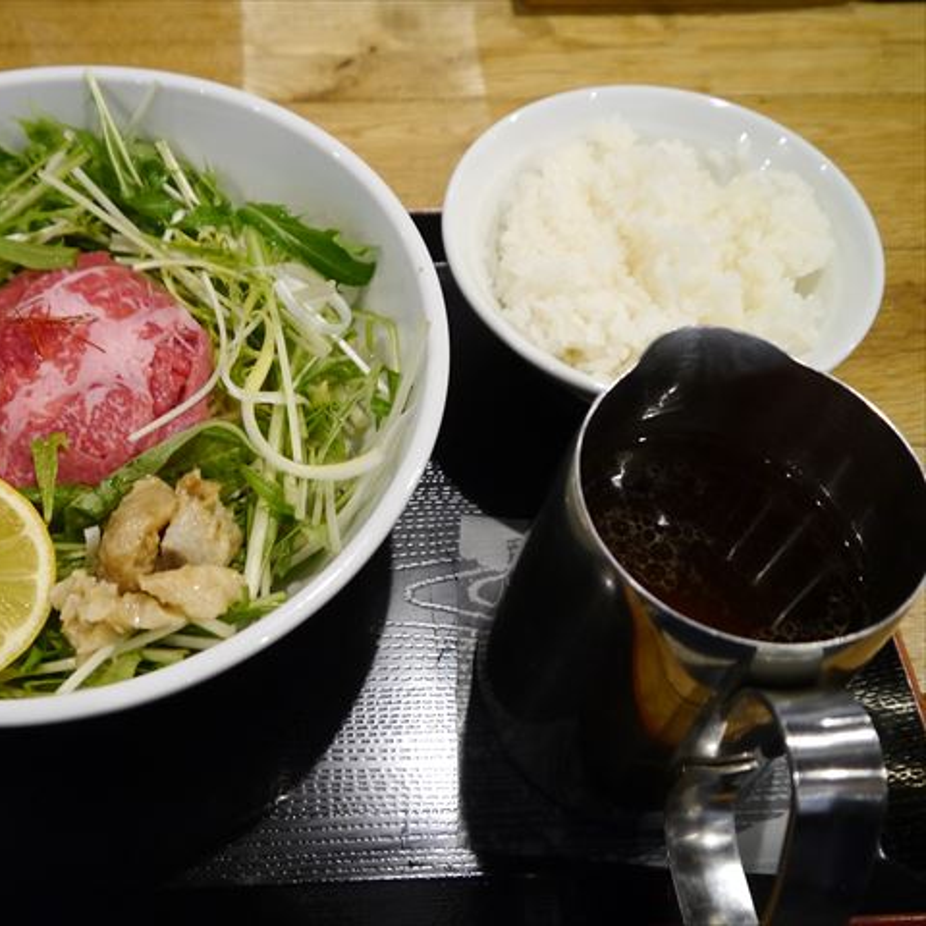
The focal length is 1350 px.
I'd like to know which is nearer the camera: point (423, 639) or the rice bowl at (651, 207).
point (423, 639)

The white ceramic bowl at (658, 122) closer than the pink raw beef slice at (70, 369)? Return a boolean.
false

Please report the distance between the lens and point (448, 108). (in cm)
44.3 cm

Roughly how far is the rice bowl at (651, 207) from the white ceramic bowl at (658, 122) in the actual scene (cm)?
4.3 cm

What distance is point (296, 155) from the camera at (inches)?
13.9 in

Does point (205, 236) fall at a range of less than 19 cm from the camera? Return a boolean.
false

